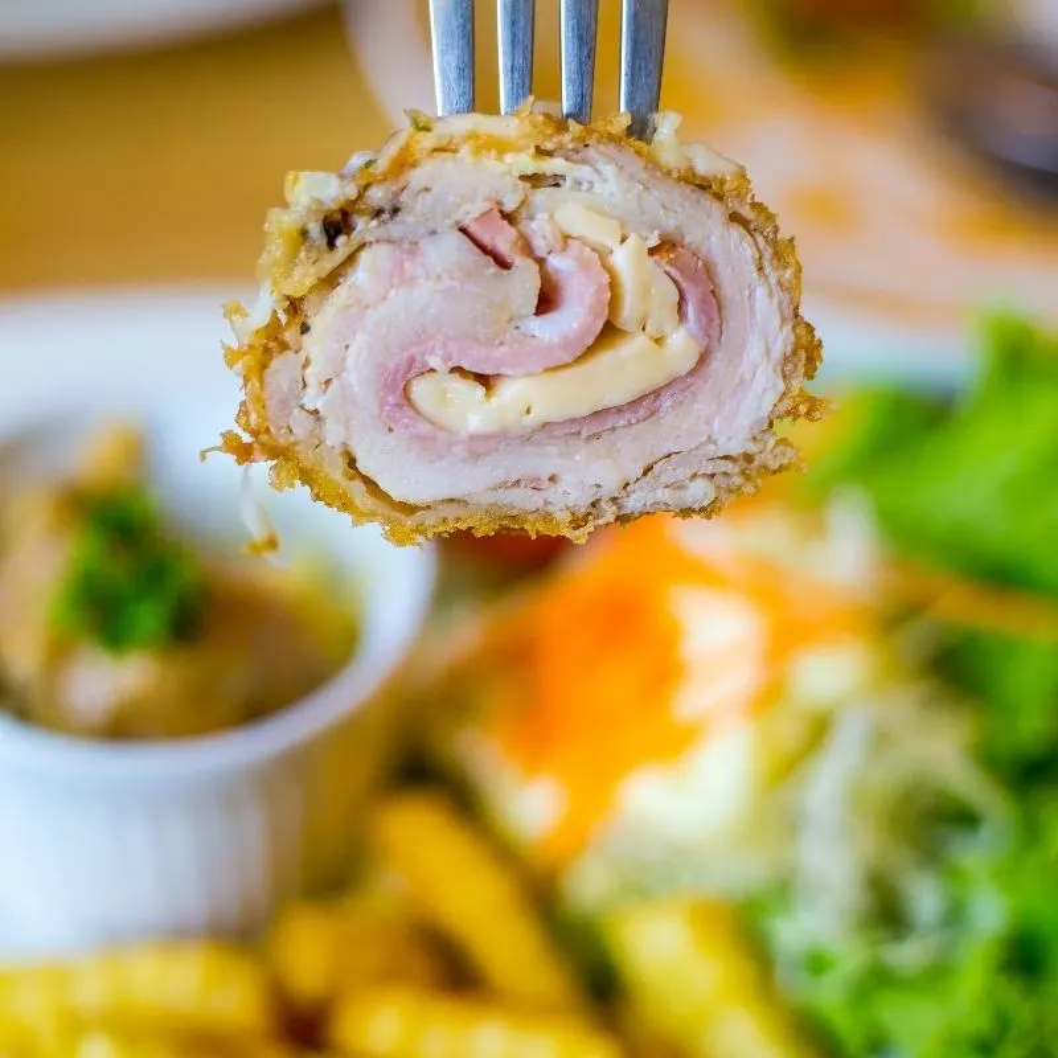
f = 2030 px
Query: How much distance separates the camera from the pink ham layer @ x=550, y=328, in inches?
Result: about 8.9in
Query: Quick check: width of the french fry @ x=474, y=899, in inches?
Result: about 0.6in
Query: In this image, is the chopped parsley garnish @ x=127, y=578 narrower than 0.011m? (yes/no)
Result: no
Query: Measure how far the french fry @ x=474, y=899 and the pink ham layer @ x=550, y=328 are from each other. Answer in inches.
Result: about 5.0in
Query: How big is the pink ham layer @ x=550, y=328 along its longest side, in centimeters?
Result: about 3.8cm
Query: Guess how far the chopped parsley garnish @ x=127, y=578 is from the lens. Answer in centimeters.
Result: about 31.9cm
